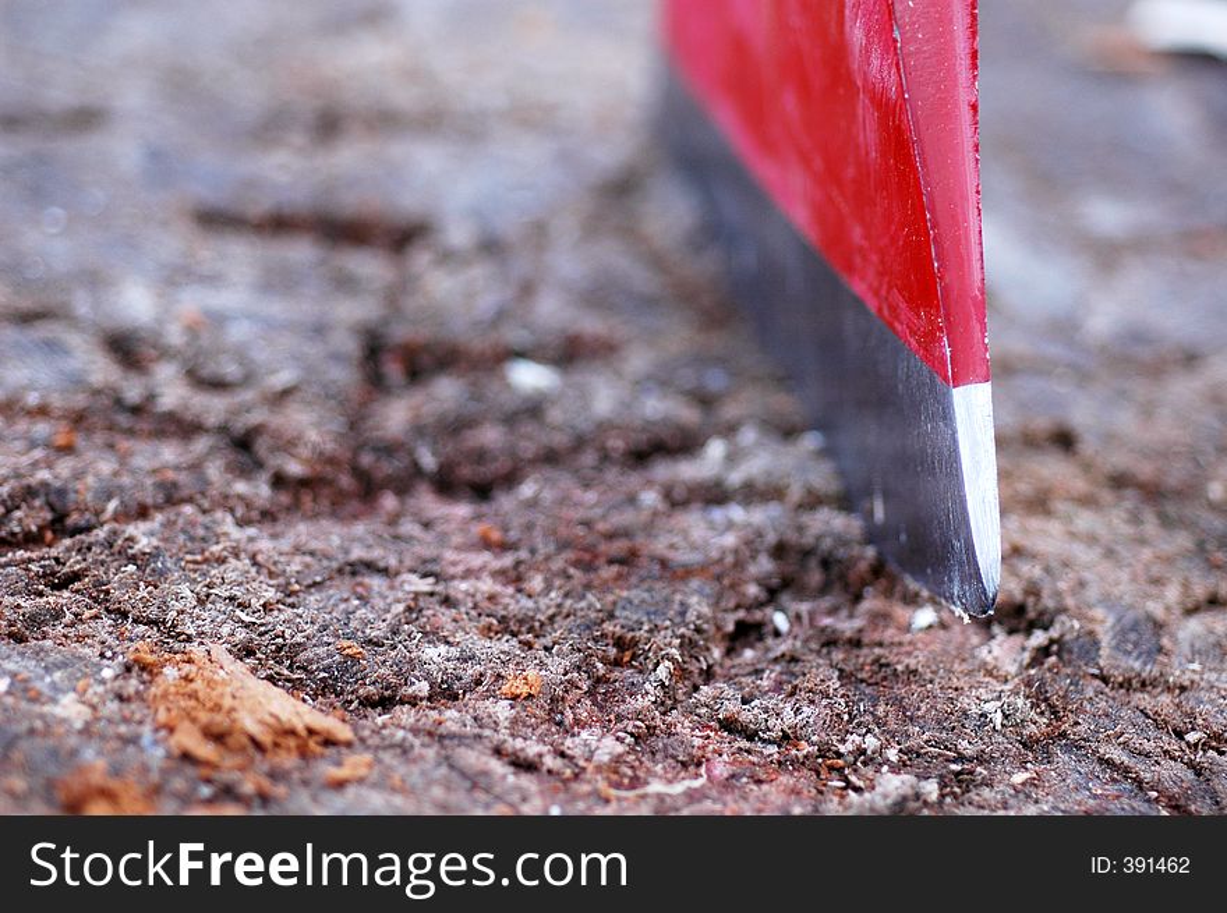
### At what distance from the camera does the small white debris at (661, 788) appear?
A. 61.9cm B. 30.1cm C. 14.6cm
C

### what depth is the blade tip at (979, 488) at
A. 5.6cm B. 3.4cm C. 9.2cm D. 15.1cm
D

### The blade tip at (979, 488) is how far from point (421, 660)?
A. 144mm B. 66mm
B

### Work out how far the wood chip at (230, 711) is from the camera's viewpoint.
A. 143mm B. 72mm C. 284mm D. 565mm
A

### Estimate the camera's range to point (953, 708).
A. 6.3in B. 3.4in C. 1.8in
A

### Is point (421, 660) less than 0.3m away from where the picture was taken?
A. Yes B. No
A

